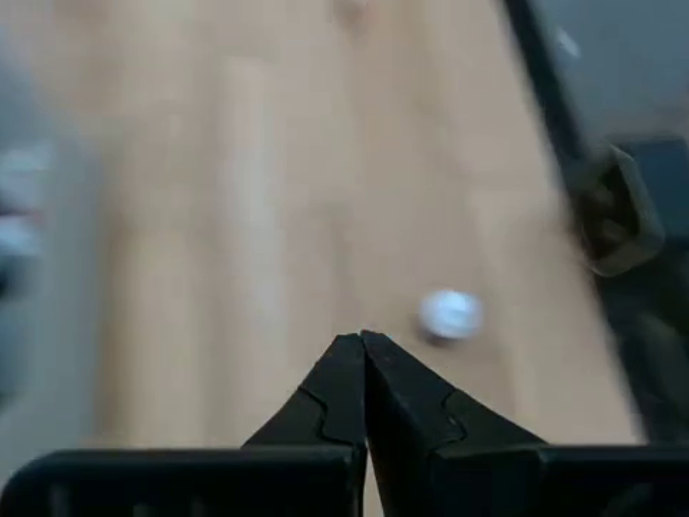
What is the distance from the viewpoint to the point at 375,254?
0.234 m

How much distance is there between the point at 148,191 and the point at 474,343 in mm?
189

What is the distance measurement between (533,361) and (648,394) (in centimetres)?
4.9

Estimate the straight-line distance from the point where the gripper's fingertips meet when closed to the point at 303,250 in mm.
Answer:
131

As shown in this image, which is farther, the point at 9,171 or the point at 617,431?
the point at 9,171

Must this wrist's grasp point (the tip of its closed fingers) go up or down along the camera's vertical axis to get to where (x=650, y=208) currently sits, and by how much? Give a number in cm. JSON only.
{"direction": "up", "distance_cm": 3.9}

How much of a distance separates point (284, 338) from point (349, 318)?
0.106 ft

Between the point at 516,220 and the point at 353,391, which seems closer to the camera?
the point at 353,391

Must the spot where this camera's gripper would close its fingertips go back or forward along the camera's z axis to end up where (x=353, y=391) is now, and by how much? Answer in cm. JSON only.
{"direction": "back", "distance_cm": 3.5}

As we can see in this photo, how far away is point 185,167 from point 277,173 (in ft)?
0.175

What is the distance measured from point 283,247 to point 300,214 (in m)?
0.020

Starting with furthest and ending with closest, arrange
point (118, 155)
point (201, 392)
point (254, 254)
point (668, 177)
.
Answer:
point (118, 155) → point (254, 254) → point (201, 392) → point (668, 177)

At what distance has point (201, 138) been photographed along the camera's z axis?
0.866ft

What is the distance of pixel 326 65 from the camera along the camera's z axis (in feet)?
0.914

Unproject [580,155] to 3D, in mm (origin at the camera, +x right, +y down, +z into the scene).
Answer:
(122, -53, 250)

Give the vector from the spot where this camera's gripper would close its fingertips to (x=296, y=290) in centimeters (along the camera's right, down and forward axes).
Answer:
(-2.6, -0.4, 11.9)

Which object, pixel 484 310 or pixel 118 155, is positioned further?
pixel 118 155

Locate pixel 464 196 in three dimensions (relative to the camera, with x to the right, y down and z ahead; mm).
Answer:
(61, -32, 244)

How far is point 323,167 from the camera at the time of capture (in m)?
0.254

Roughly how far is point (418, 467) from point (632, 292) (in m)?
0.180

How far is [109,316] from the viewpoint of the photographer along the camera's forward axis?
0.227 metres

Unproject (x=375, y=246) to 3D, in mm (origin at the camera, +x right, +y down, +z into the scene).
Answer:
(15, -6, 236)

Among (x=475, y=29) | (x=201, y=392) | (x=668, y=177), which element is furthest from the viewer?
(x=475, y=29)

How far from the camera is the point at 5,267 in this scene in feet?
0.721

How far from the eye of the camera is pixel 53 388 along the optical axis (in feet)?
0.678

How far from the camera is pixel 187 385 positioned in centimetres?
21.4

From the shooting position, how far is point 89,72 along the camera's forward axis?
286mm
